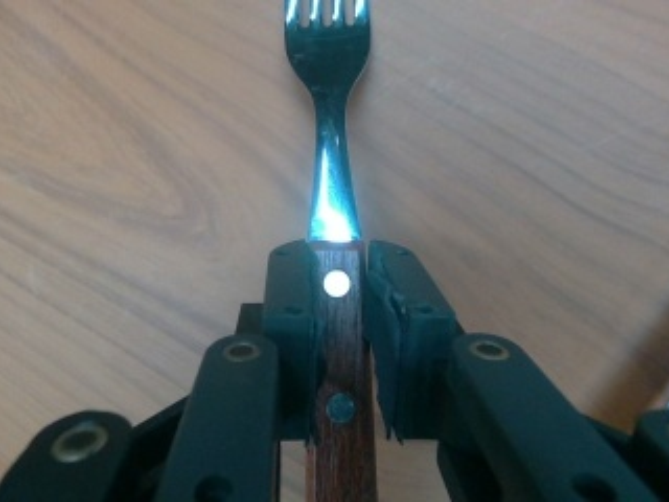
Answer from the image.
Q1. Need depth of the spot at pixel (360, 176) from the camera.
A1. 13.3 cm.

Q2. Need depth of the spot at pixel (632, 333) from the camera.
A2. 12.7 cm.

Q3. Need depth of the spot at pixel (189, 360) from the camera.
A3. 13.7 cm.

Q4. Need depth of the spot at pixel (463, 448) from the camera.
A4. 7.0 cm.

